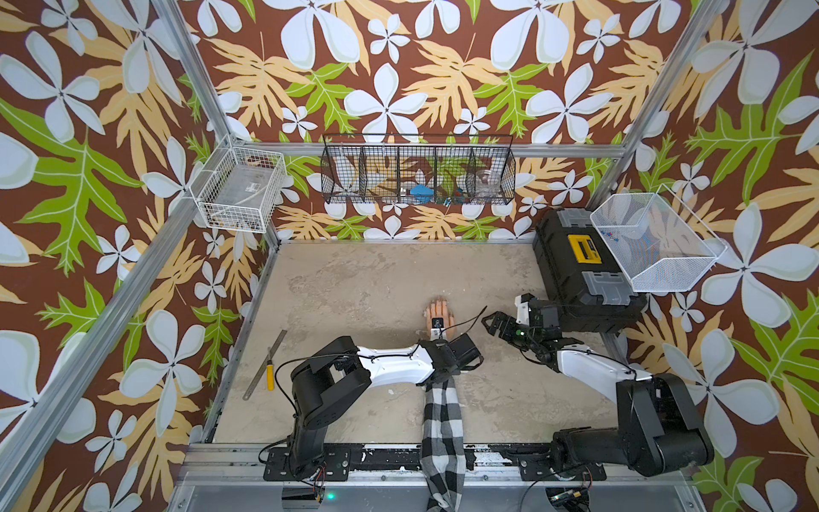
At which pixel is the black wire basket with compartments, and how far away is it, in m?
(387, 169), 1.001 m
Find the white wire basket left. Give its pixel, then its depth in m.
(238, 188), 0.869 m
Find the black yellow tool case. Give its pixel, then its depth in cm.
(587, 290), 86.9 cm
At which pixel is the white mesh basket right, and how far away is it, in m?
(656, 243), 0.845 m
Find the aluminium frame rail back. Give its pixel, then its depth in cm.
(301, 149), 93.7 cm
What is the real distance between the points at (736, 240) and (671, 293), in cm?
19.7
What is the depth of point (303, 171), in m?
1.03
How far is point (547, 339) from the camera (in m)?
0.71
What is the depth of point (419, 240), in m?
1.27
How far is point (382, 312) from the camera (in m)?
1.04
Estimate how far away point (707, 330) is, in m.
0.70
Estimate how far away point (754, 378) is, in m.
0.59
